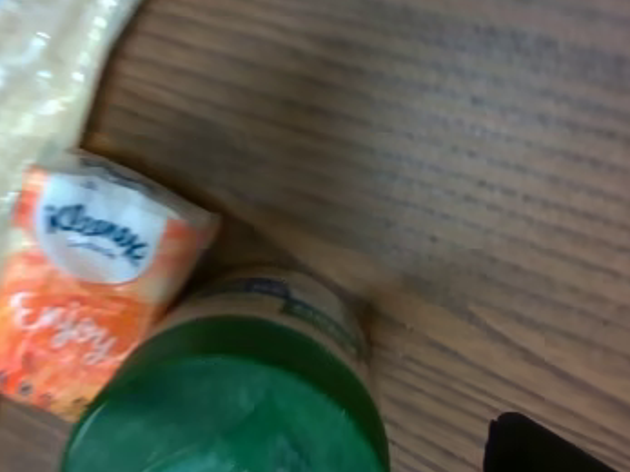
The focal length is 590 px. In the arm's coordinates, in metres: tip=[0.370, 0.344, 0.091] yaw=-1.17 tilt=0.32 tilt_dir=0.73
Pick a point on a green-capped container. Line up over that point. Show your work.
Green-capped container: pixel (227, 451)
Spot straight below the gripper: (255, 408)
Offset right in the image ≈ -0.006 m
Offset up in the image ≈ -0.008 m
Image right, in the arm's axes = (cos(yaw), sin(yaw)) = (cos(-1.17), sin(-1.17)) = (0.390, -0.921)
Image up, in the arm's axes = (-sin(yaw), cos(yaw)) = (0.921, 0.390)
Move = offset right · image right + offset up · image up = -0.006 · (0.390, -0.921) + (-0.008) · (0.921, 0.390) = (-0.010, 0.002) m
Goal = tip + move = (0.370, 0.344) + (-0.010, 0.002) = (0.360, 0.346) m
Distance to move = √((-0.010)² + 0.002²) = 0.010 m
Lined up already (within 0.02 m)? 0.010 < 0.02, so yes
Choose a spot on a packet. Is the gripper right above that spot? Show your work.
Packet: pixel (111, 236)
Spot straight below the gripper: (255, 408)
Offset right in the image ≈ -0.046 m
Offset up in the image ≈ 0.023 m
Image right, in the arm's axes = (cos(yaw), sin(yaw)) = (cos(-1.17), sin(-1.17)) = (0.390, -0.921)
Image up, in the arm's axes = (-sin(yaw), cos(yaw)) = (0.921, 0.390)
Move = offset right · image right + offset up · image up = -0.046 · (0.390, -0.921) + 0.023 · (0.921, 0.390) = (0.003, 0.051) m
Goal = tip + move = (0.370, 0.344) + (0.003, 0.051) = (0.373, 0.395) m
Distance to move = √(0.003² + 0.051²) = 0.051 m
Lined up (within 0.02 m)? 0.051 ≥ 0.02, so no
